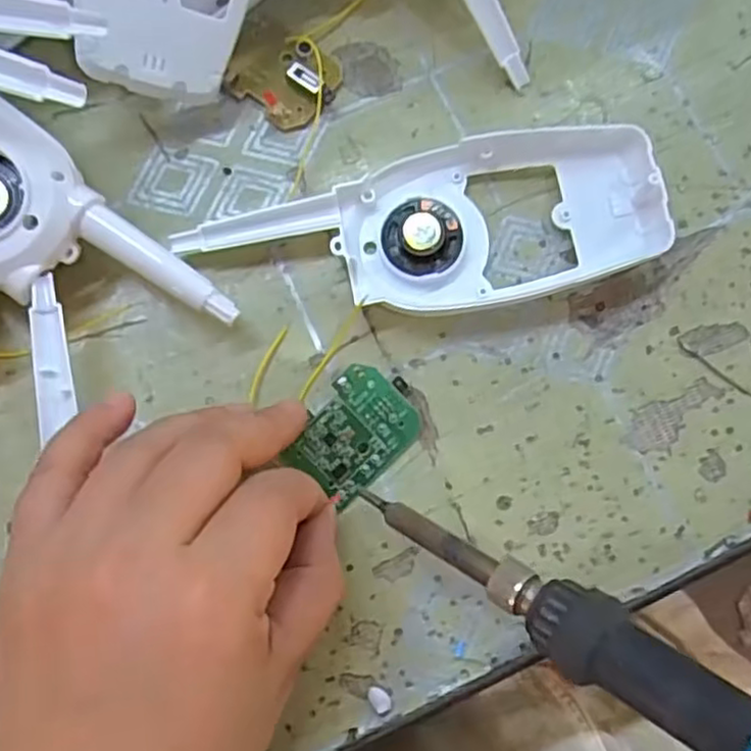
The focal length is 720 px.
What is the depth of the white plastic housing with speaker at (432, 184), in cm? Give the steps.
Endpoints: (171, 251), (653, 145)
Real size ~ 17.2 cm
Size in pixels = sqrt((653 - 171)**2 + (251 - 145)**2) = 494 px
Distance from the camera = focal length * real size / size in pixels = 720 * 17.2 / 494 = 25.1 cm
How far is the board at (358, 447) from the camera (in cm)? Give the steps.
Endpoints: (397, 388), (318, 483)
Real size ~ 4.1 cm
Size in pixels = sqrt((397 - 318)**2 + (483 - 388)**2) = 124 px
Distance from the camera = focal length * real size / size in pixels = 720 * 4.1 / 124 = 23.8 cm
